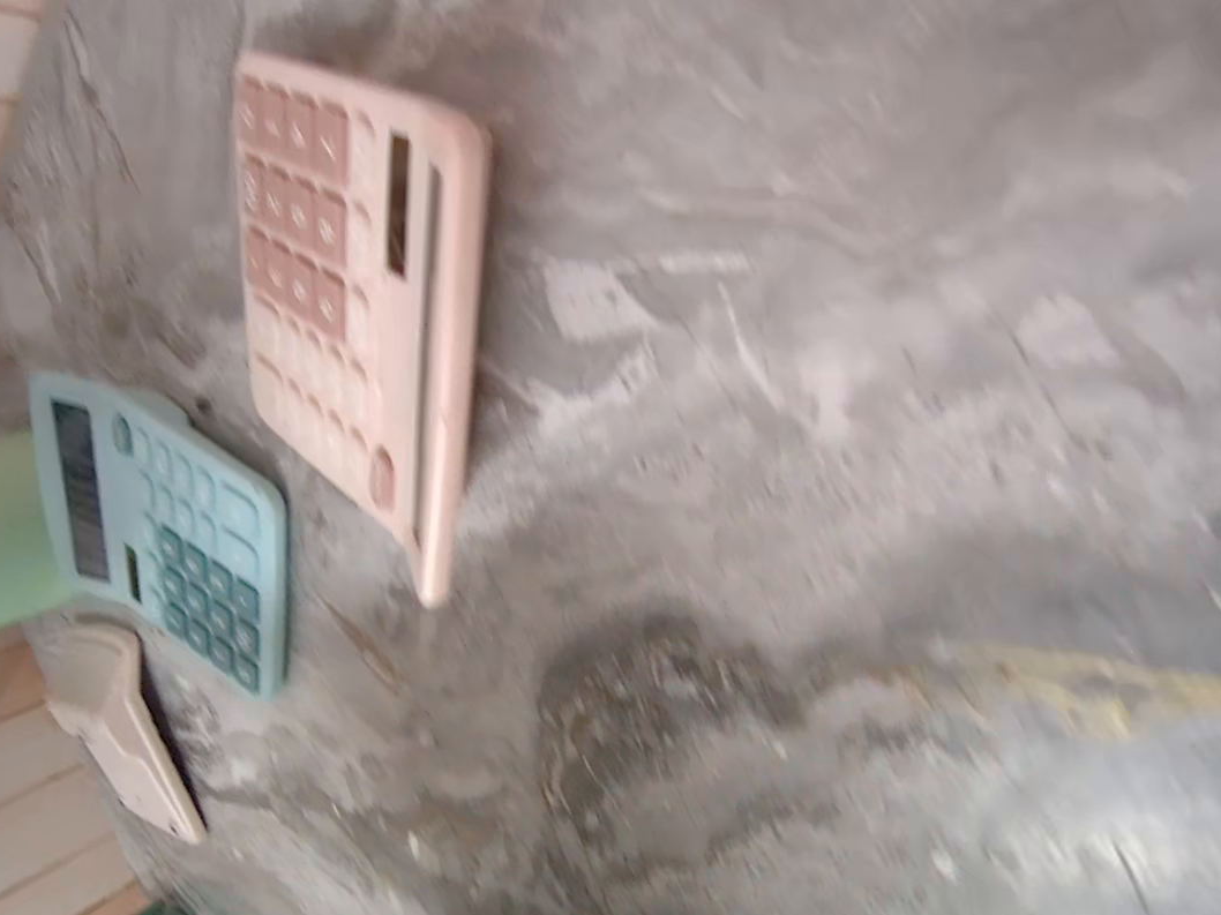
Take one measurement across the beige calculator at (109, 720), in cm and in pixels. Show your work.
Actual size: about 14.1 cm
Opposite edges: (76, 626), (145, 821)
Size in pixels = sqrt((145 - 76)^2 + (821 - 626)^2) = 207 px
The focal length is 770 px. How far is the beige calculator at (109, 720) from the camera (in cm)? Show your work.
Depth = focal length * actual size / size in pixels = 770 * 14.1 / 207 = 52.4 cm
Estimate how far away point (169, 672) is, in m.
0.49
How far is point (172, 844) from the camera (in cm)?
59.0
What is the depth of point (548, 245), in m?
0.21
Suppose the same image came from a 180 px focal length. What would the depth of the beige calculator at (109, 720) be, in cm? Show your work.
Depth = focal length * actual size / size in pixels = 180 * 14.1 / 207 = 12.3 cm
